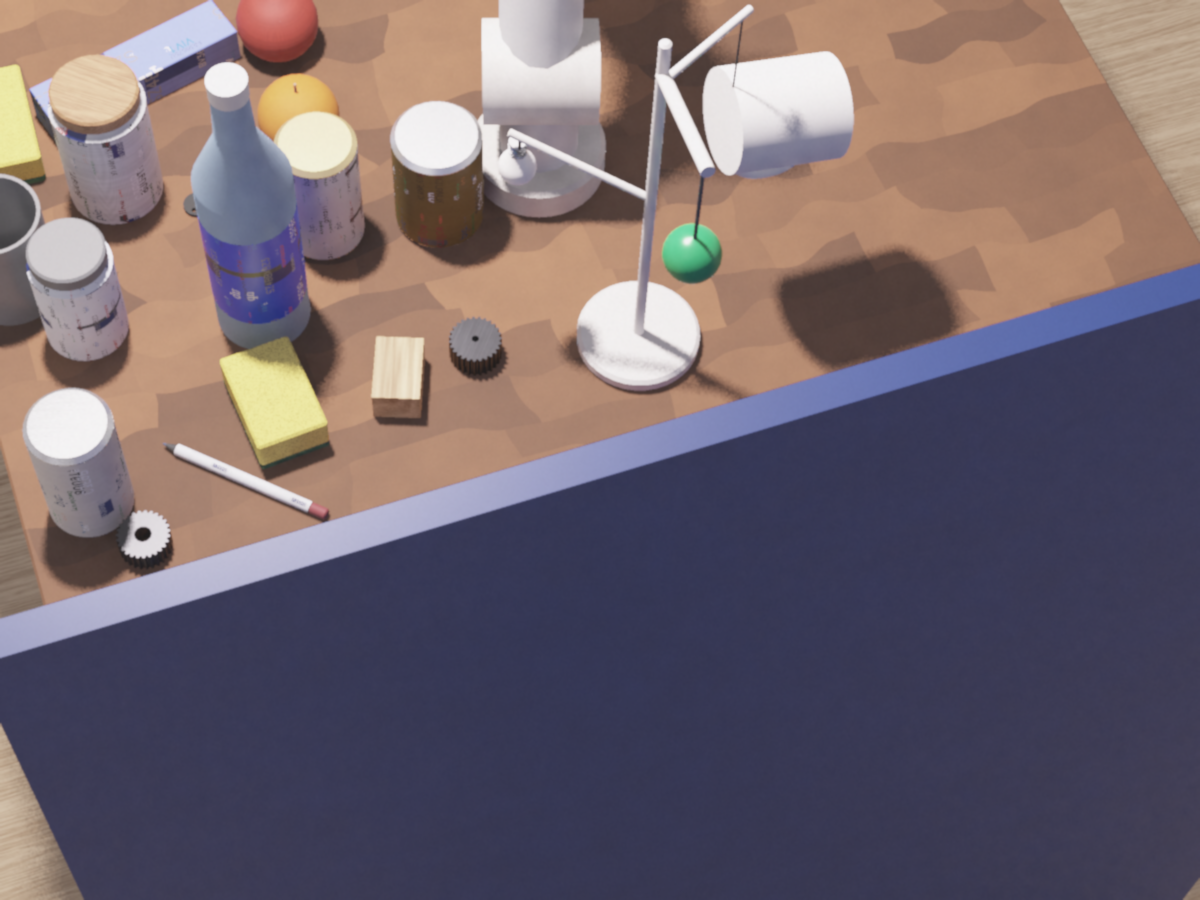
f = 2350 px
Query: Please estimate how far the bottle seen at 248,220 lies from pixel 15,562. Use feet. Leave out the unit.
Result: 3.9
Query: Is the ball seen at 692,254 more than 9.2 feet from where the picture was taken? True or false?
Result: false
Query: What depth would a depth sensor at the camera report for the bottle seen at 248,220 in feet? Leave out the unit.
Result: 5.7
